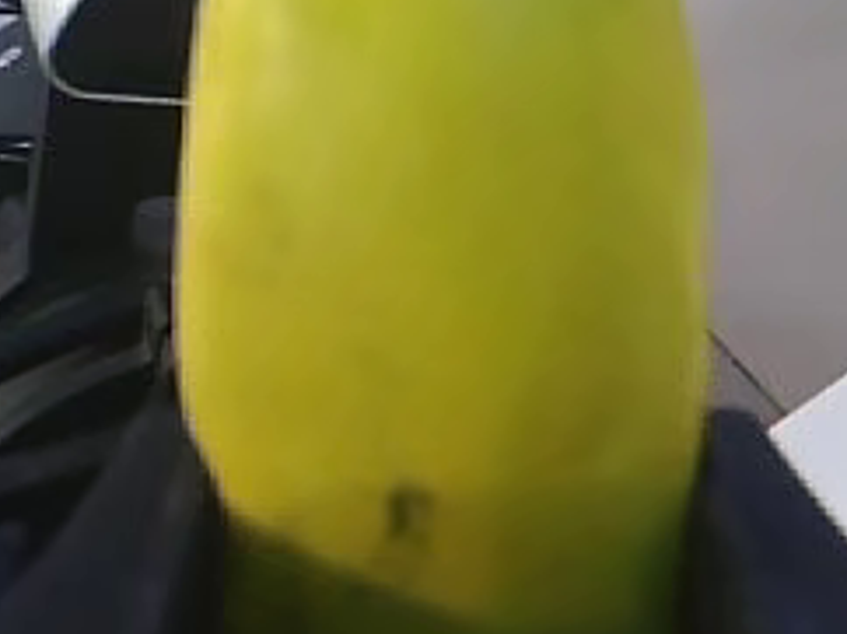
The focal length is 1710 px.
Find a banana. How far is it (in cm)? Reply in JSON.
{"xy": [442, 127], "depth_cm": 9.0}
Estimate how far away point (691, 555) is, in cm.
9.7
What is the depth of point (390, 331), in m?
0.091
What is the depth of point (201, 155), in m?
0.096
